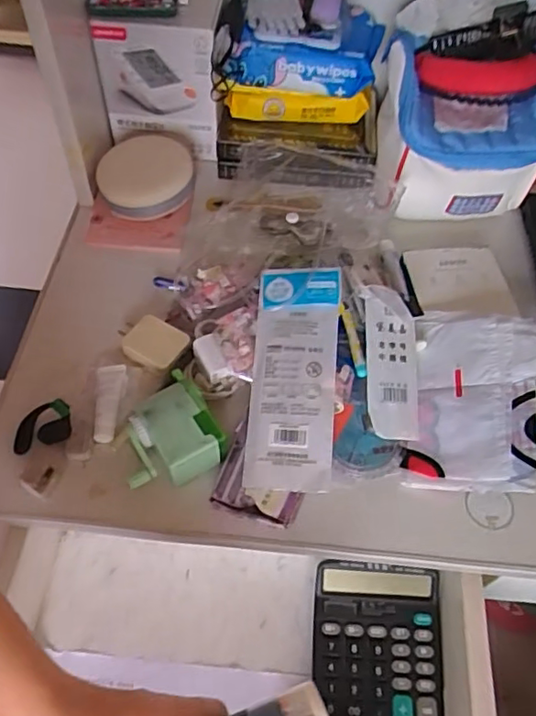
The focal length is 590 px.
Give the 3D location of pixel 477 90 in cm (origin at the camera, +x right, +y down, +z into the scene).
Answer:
(21.1, -26.9, 60.5)

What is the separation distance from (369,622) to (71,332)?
40.4cm

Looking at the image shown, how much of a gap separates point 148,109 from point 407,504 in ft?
1.723

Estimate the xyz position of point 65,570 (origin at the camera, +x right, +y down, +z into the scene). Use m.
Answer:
(-0.207, 0.217, 0.588)

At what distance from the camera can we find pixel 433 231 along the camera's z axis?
2.283 ft

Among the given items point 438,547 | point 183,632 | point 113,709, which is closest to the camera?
point 113,709

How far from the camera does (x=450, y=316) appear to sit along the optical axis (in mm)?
574

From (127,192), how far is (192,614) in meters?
0.444

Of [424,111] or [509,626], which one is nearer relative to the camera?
[424,111]

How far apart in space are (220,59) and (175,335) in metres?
0.315

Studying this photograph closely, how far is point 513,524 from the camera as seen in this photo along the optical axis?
491 mm

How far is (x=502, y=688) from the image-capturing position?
3.558 feet

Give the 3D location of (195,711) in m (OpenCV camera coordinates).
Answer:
(-0.045, 0.222, 0.358)

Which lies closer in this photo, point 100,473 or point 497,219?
point 100,473

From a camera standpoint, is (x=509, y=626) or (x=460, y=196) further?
(x=509, y=626)

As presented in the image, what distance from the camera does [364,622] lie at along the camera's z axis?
0.541m

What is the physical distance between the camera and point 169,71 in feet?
2.139

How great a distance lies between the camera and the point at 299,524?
0.480m

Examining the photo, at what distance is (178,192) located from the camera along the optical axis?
644 mm

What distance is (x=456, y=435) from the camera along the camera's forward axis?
1.672ft

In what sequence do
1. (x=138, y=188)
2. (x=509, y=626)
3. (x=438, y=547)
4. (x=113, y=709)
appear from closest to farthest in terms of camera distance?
(x=113, y=709) < (x=438, y=547) < (x=138, y=188) < (x=509, y=626)

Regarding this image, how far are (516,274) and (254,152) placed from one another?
323 mm

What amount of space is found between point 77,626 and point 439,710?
0.346 metres
